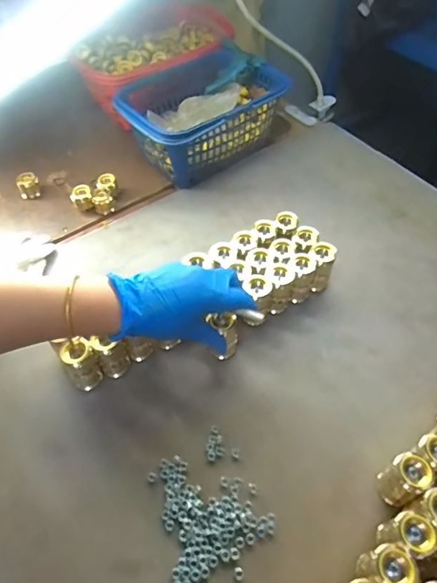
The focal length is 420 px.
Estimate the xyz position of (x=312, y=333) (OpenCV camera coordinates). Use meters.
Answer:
(0.113, 0.051, 0.516)

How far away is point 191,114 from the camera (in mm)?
673

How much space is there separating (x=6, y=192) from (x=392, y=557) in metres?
0.700

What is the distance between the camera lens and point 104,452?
436 millimetres

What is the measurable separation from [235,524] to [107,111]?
67.8 cm

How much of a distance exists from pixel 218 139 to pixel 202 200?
9.6cm

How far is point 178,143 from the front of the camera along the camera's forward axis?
588mm

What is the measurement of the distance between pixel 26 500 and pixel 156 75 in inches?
24.97

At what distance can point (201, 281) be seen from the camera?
0.397m

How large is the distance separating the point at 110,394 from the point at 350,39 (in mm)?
1112

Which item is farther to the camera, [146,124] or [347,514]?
[146,124]

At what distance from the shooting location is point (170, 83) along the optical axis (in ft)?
2.309

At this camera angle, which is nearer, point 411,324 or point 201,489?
point 201,489

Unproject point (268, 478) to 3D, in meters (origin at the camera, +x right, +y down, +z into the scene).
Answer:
(0.048, 0.179, 0.411)

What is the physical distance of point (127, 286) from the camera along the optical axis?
0.378m

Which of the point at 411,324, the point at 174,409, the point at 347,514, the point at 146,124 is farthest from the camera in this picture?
the point at 146,124

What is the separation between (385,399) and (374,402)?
0.013m

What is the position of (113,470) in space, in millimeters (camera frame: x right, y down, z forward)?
(-105, 178, 426)

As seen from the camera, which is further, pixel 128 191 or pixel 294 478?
pixel 128 191

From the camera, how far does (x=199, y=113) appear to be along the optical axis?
673mm

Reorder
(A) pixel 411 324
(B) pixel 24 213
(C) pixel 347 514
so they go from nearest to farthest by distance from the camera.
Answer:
(C) pixel 347 514, (A) pixel 411 324, (B) pixel 24 213

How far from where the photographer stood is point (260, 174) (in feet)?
2.227

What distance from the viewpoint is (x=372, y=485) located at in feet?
1.350
